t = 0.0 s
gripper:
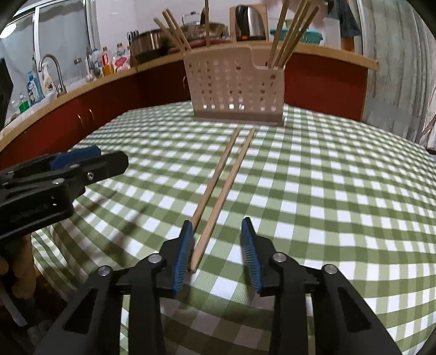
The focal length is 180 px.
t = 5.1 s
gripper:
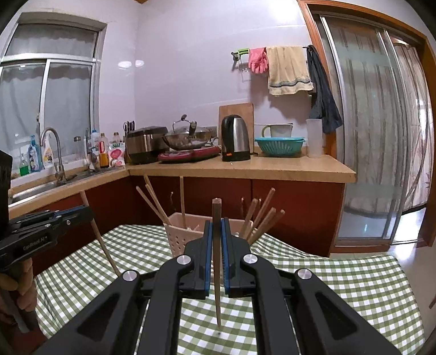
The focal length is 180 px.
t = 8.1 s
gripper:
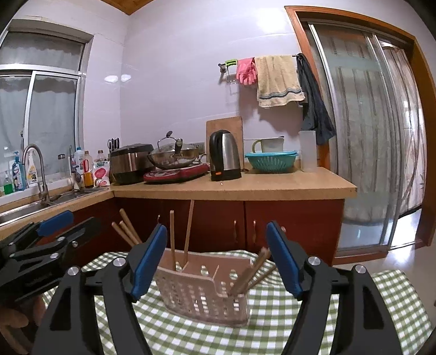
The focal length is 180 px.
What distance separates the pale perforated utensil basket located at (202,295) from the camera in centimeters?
about 25cm
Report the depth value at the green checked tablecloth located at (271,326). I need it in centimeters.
about 24cm
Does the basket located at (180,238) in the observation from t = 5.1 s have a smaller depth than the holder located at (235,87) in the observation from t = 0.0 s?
no
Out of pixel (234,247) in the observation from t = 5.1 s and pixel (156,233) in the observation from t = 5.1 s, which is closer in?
pixel (234,247) in the observation from t = 5.1 s
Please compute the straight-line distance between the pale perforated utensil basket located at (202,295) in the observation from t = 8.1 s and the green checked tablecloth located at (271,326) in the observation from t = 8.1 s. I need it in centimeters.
about 16cm
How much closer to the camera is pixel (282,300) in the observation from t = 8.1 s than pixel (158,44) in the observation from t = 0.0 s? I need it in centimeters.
49cm
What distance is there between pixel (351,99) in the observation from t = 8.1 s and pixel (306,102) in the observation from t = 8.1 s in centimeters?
about 63cm
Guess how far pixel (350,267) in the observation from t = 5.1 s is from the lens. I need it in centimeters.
about 31cm
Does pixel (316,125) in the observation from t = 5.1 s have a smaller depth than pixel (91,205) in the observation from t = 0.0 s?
no
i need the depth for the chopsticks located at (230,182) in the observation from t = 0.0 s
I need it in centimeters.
about 18cm
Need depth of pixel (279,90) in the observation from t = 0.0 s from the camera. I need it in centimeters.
about 26cm
